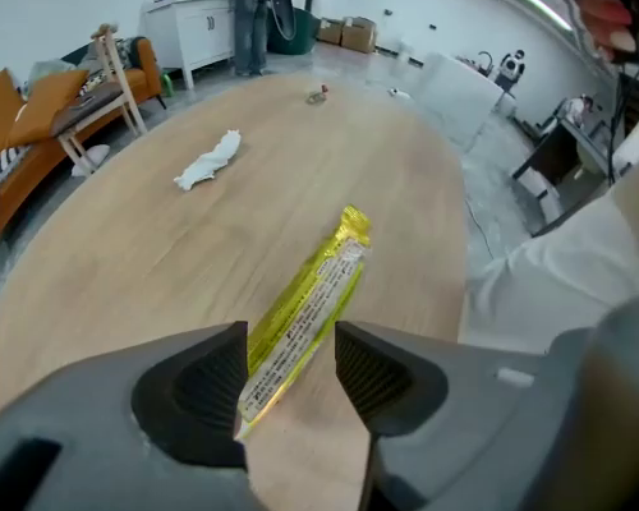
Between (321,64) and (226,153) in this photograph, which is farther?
(321,64)

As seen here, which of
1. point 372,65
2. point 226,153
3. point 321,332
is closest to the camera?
point 321,332

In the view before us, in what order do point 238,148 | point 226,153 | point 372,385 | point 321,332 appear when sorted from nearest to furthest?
1. point 372,385
2. point 321,332
3. point 226,153
4. point 238,148

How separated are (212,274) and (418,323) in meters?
0.19

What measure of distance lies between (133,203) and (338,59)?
3.35 meters

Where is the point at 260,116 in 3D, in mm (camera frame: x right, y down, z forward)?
(-94, -228, 259)

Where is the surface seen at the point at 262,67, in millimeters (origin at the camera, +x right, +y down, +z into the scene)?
(-493, -1787, 1267)

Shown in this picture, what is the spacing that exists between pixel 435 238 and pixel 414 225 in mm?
29

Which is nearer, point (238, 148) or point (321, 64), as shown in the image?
point (238, 148)

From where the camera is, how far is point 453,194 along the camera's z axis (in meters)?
0.26

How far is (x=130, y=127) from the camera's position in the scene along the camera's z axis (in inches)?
24.65

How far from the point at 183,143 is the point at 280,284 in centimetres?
24.8

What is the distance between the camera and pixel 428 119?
1.44 m

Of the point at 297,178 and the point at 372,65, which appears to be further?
the point at 372,65

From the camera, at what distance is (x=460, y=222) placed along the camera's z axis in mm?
235

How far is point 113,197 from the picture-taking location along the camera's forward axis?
153mm

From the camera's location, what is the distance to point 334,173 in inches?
8.96

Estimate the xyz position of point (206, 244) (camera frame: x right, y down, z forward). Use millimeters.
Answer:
(-104, -8, 161)

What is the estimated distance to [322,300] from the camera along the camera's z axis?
159mm

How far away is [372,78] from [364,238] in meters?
2.65

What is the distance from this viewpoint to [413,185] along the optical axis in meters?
0.25

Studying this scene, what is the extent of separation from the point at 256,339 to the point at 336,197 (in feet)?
0.54

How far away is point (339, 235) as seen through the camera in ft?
0.60
